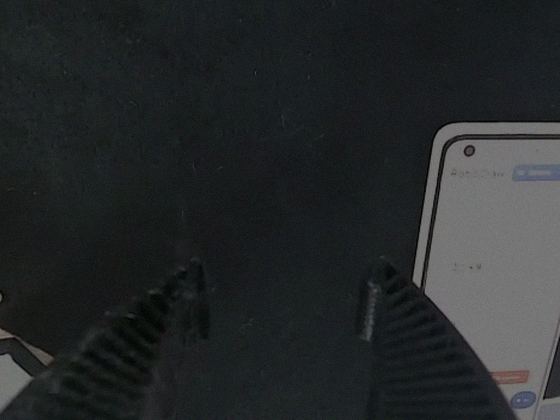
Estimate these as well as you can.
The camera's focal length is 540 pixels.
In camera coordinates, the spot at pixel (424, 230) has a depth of 10.2 inches.
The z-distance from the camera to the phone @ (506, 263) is 10.8 inches.
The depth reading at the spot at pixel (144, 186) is 8.9 inches.
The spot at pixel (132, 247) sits 9.3 inches from the camera.
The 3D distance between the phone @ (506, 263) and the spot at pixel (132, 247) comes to 7.1 inches.
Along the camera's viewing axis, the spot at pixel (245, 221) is 9.5 inches out.
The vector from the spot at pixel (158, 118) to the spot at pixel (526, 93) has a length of 6.2 inches.
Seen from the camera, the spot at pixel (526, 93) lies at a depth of 9.6 inches.
